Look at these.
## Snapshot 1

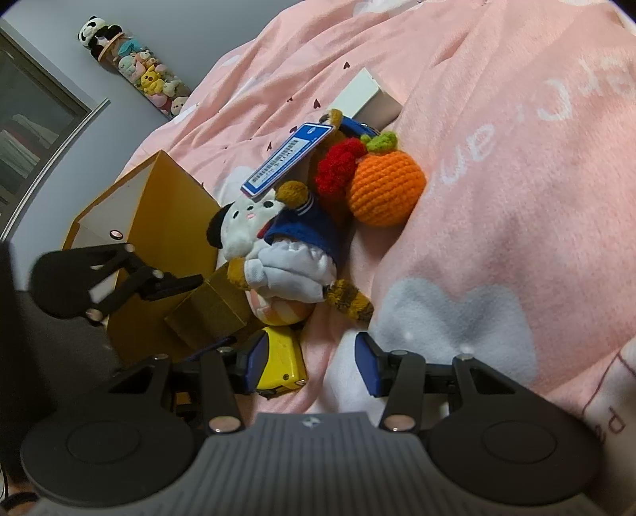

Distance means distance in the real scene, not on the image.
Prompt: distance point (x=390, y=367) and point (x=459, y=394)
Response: 1.3 inches

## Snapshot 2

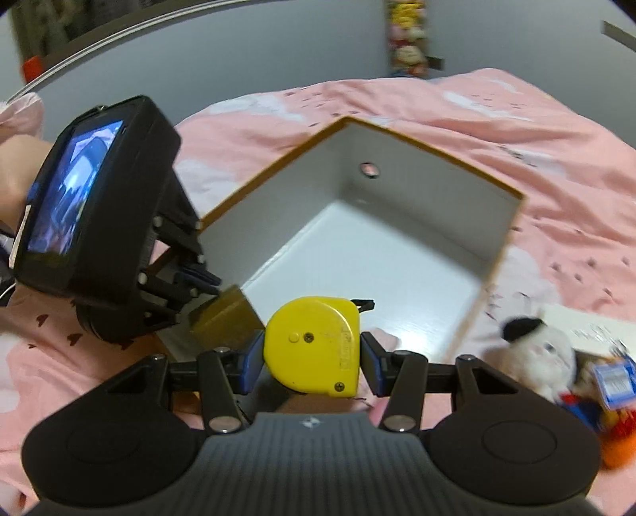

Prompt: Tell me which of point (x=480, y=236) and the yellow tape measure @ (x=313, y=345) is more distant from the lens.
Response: point (x=480, y=236)

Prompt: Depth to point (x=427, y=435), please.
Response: 2.0 inches

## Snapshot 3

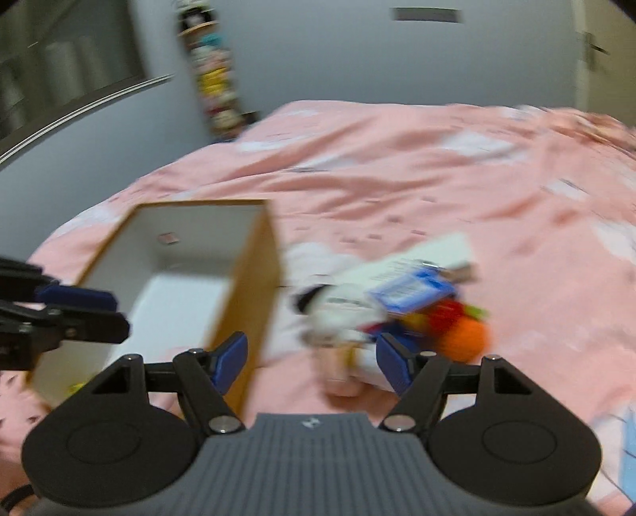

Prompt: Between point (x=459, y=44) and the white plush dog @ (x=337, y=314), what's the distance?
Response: 77.4 inches

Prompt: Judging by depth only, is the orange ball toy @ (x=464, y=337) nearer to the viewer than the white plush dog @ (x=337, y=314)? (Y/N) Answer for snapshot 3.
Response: Y

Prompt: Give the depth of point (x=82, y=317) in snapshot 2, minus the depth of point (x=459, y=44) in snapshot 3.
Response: -45.3 inches

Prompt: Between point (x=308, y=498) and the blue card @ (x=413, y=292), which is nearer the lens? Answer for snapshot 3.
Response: point (x=308, y=498)

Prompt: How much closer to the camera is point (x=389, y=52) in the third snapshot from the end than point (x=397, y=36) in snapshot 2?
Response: 47.0 inches

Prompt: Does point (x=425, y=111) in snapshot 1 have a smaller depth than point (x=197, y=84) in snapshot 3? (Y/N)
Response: Y

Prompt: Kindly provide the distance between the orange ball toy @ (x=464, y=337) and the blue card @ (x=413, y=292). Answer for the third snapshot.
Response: 2.3 inches

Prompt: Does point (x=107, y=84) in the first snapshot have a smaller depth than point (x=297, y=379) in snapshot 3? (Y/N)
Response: N

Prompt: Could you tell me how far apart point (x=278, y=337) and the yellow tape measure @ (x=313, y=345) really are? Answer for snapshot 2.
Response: 0.7 inches

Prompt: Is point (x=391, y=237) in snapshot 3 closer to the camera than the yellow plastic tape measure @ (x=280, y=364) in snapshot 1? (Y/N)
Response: N

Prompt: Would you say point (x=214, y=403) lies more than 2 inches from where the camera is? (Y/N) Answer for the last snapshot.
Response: Y

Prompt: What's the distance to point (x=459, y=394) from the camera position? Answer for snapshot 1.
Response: 2.7 inches

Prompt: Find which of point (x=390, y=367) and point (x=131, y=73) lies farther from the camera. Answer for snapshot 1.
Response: point (x=131, y=73)

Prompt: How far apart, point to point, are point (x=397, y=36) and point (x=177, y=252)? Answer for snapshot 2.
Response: 84.2 inches

